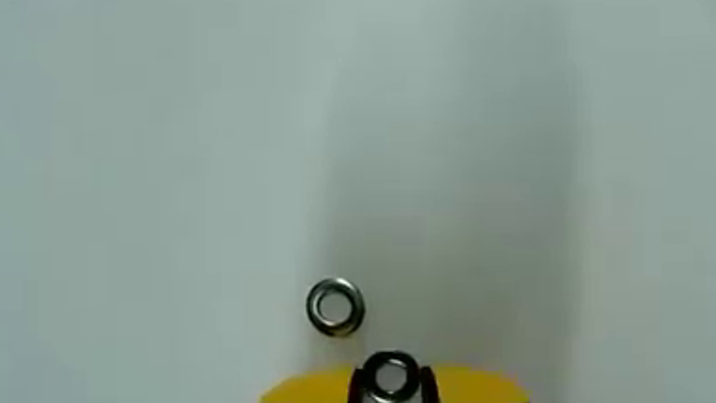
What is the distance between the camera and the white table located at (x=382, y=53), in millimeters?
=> 147 mm
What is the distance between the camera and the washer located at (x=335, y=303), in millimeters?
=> 131 mm
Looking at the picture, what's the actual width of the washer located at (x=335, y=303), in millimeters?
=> 20 mm
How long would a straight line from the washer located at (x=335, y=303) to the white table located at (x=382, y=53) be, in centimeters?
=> 9.3 cm
